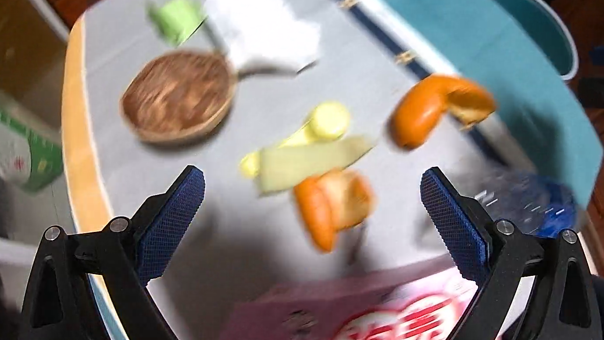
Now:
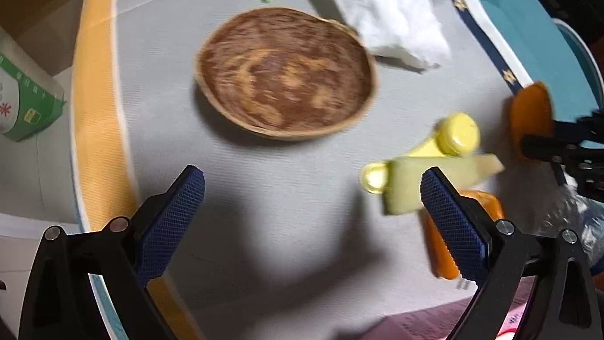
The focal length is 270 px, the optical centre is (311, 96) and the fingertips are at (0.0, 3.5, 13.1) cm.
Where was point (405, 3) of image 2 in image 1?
[263, 24]
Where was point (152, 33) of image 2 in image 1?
[108, 84]
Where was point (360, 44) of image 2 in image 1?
[226, 67]
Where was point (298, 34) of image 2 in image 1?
[193, 67]
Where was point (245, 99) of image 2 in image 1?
[158, 120]
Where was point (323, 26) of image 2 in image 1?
[207, 57]
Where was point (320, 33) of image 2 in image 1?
[206, 63]
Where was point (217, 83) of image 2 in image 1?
[139, 113]
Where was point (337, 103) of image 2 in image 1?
[215, 112]
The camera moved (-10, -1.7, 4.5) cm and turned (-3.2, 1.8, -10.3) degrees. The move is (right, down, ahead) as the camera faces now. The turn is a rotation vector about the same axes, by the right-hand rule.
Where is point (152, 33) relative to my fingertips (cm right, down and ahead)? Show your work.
Same point in image 1: (108, 84)
Lens distortion: too large to triangulate
Depth by eye ≈ 18.6 cm
Right of the camera ≈ -12.7 cm
Down from the camera ≈ -5.0 cm
From the fingertips = (right, down, depth) - fingertips = (-12.7, -5.0, 18.6) - (0.0, 3.5, 13.1) = (-12.7, -8.5, 5.5) cm
Is that point where the fingertips would close? no
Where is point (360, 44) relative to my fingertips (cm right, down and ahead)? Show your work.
Same point in image 1: (226, 67)
Lens distortion: small
Without the rotation = (226, 67) rotated by (3.2, -1.8, 10.3) degrees = (224, 35)
Disparity in x = 224 - 360 = -136 px
Pixels from centre = 224 - 311 = -87 px
Depth = (focal length · move right - pixels from centre · move ahead) / disparity = (270 · (-10) - (-87) · 4.5) / (-136) = (-2700 - (-391.5)) / (-136) = -2308.5 / (-136) = 17.0 cm
Right of the camera = (x - centre x) · depth / focal length = (360 - 311) · 17.0 / 270 = 3.1 cm
Down from the camera = (y - centre y) · depth / focal length = (44 - 96) · 17.0 / 270 = -3.3 cm
From the fingertips = (right, down, depth) - fingertips = (3.1, -3.3, 17.0) - (0.0, 3.5, 13.1) = (3.1, -6.8, 3.9) cm
Is that point where the fingertips would close? no
